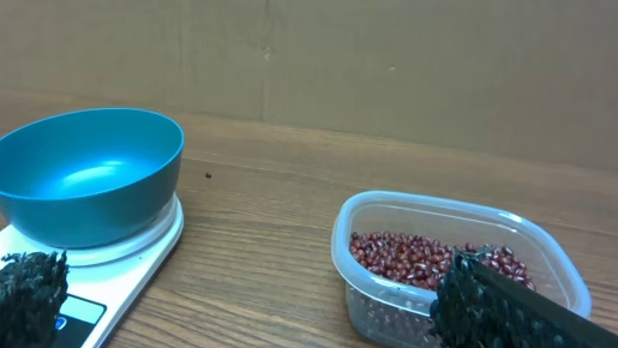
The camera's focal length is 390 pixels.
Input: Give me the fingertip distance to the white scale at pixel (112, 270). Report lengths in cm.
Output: 25.8
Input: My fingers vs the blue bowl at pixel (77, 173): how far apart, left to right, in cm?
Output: 18.6 left
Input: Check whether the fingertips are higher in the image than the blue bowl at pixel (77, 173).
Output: Nope.
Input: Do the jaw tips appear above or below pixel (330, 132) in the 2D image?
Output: Below.
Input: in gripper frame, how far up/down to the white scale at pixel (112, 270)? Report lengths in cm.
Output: 16.0 down
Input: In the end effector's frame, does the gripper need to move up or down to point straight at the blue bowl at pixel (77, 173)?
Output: down
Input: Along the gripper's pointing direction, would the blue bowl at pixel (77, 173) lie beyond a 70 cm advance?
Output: Nope.
